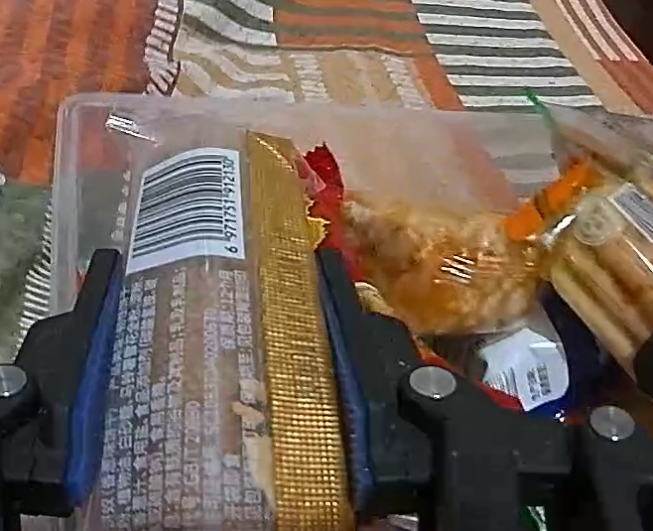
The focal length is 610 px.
What's the camera's distance to the spot at pixel (542,287)? (in cm) Tell me briefly.
Its depth is about 17.1cm.
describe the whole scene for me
A black gripper with blue pads is around a clear package with a barcode, white printed text and a gold edge. Behind it are more packaged snacks and a clear plastic container. Everything sits on a patterned cloth with orange, white, green and tan areas.
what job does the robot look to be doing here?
Picking or placing packaged food
camera to the gold strip located at (300,430) longer than camera to the spot at pixel (100,47)?
No.
Please report the distance between the lens and the spot at pixel (192,441). (in cm) Tell me briefly.
It's roughly 8.1cm from the lens.
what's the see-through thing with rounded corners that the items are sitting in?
It's a clear plastic bin or container.
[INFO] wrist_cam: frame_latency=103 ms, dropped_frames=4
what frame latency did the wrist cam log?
The logged frame latency was 103 ms.
